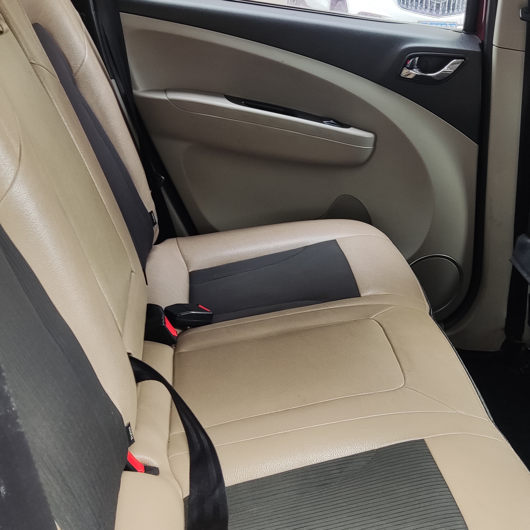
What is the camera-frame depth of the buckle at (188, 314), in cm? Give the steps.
Edges: (165, 315), (213, 314)
Actual size parallel to the image plane ≈ 8.1 cm
Size in pixels = √((213 - 165)² + (315 - 314)²) = 48 px
Focal length ≈ 820 px
Distance from the camera = focal length · actual size / size in pixels = 820 · 8.1 / 48 = 138.4 cm
